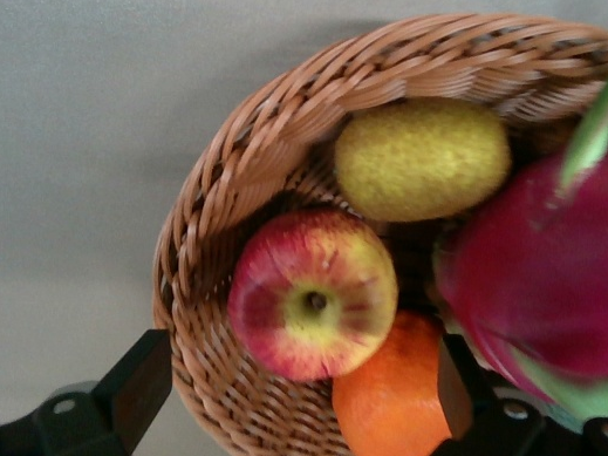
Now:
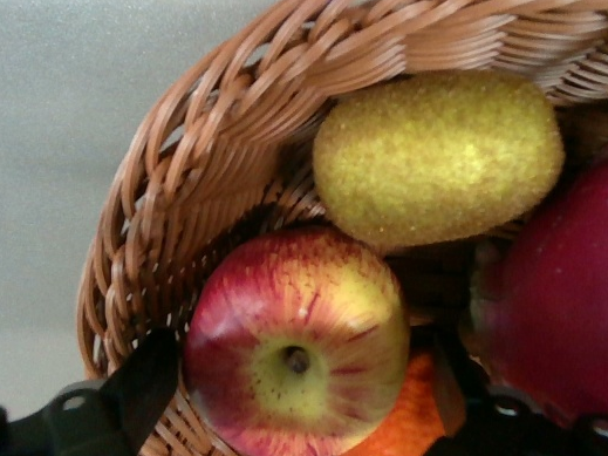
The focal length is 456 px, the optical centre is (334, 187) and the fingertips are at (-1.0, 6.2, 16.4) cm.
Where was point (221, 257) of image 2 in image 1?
[254, 228]
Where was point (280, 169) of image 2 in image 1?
[302, 163]
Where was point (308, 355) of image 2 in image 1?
[325, 298]
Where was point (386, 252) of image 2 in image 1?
[378, 230]
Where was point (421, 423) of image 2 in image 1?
[402, 356]
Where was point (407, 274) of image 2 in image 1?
[393, 249]
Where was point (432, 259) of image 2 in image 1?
[412, 239]
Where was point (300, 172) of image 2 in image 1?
[316, 166]
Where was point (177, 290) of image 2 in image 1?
[222, 249]
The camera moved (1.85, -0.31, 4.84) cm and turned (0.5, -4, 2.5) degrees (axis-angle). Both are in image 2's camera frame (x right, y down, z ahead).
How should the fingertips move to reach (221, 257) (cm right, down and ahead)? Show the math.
Match in image 1: (254, 228)
Lens distortion: small
Corrected for the turn = (254, 228) rotated by (-0.5, 4, -2.5) degrees = (288, 234)
Disparity in x = 288 - 221 = 67 px
Pixels from centre = 288 - 334 = -46 px
Depth = (focal length * move right - pixels from centre * move ahead) / disparity = (456 * 1.85 - (-46) * 4.84) / 67 = (843.6 - (-222.64)) / 67 = 1066.24 / 67 = 15.9 cm
Right of the camera = (x - centre x) * depth / focal length = (221 - 334) * 15.9 / 456 = -3.9 cm
Down from the camera = (y - centre y) * depth / focal length = (257 - 187) * 15.9 / 456 = 2.4 cm
From the fingertips = (right, down, depth) - fingertips = (-3.9, 2.4, 15.9) - (-1.0, 6.2, 16.4) = (-2.9, -3.8, -0.5) cm
Is that point where the fingertips would close? no
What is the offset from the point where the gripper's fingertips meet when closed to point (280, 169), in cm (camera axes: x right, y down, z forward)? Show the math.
Match in image 1: (302, 163)
Lens distortion: small
Corrected for the turn = (302, 163) rotated by (-0.5, 4, -2.5) degrees = (333, 168)
Disparity in x = 333 - 280 = 53 px
Pixels from centre = 333 - 334 = -1 px
Depth = (focal length * move right - pixels from centre * move ahead) / disparity = (456 * 1.85 - (-1) * 4.84) / 53 = (843.6 - (-4.84)) / 53 = 848.44 / 53 = 16.0 cm
Right of the camera = (x - centre x) * depth / focal length = (280 - 334) * 16.0 / 456 = -1.9 cm
Down from the camera = (y - centre y) * depth / focal length = (169 - 187) * 16.0 / 456 = -0.6 cm
From the fingertips = (right, down, depth) - fingertips = (-1.9, -0.6, 16.0) - (-1.0, 6.2, 16.4) = (-0.9, -6.8, -0.4) cm
Is that point where the fingertips would close? no
